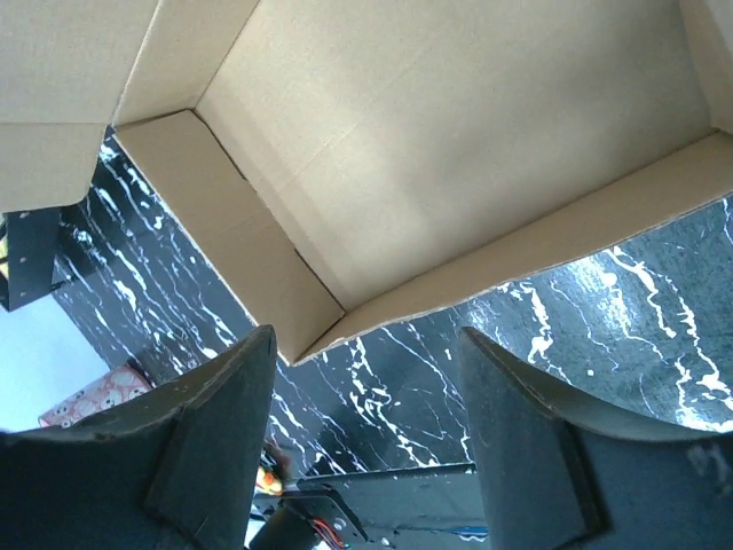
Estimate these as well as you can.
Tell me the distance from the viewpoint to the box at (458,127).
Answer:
0.219 meters
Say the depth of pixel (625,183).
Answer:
0.187 meters
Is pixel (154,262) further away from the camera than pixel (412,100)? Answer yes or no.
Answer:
yes
